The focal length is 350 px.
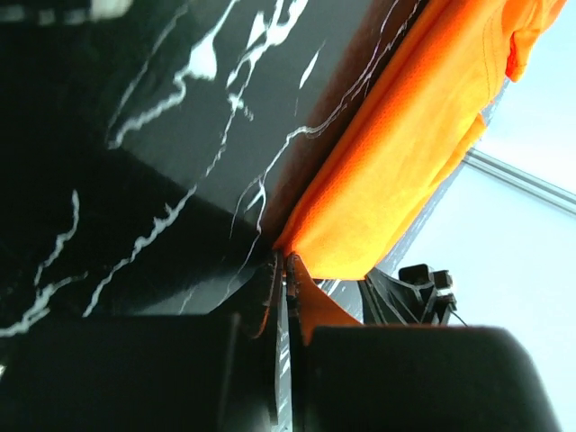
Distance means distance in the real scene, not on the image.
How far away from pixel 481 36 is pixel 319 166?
11.0cm

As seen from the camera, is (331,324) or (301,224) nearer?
(331,324)

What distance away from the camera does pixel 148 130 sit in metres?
0.069

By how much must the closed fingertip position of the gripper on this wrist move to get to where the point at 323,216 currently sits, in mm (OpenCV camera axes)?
(17, -21, 1)

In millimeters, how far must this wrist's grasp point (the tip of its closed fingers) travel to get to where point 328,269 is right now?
55

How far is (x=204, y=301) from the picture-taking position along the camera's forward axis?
12.5cm

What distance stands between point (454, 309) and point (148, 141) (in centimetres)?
39.6

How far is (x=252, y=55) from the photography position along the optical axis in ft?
0.265

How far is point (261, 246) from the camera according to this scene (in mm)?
139

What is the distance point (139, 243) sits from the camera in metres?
0.083

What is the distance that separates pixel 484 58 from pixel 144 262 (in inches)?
8.31

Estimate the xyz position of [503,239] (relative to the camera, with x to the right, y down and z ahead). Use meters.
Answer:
(0.443, 0.042, 0.719)

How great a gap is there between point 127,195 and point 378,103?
109mm

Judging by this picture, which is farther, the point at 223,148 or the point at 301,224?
the point at 301,224

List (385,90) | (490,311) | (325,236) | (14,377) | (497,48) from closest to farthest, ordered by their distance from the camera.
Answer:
(14,377) → (385,90) → (325,236) → (497,48) → (490,311)

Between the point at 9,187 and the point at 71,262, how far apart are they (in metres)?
0.022

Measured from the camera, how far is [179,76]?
0.224ft

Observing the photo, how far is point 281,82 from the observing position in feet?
0.310

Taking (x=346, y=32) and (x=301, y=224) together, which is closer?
(x=346, y=32)

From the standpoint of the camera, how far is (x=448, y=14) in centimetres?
14.0

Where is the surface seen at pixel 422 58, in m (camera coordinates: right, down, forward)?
(0.054, -0.065, 0.141)

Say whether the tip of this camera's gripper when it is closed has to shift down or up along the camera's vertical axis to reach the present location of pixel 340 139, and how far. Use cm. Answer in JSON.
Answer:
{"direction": "up", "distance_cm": 5.2}

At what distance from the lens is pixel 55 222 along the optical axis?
0.063 meters

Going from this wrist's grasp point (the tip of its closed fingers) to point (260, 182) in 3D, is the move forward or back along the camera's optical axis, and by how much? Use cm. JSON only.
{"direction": "back", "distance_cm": 3.6}

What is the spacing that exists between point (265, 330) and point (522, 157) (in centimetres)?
80.4

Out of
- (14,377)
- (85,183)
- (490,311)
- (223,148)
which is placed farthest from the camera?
(490,311)

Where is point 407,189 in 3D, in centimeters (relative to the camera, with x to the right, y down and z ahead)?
(7.7, -2.0, 23.0)
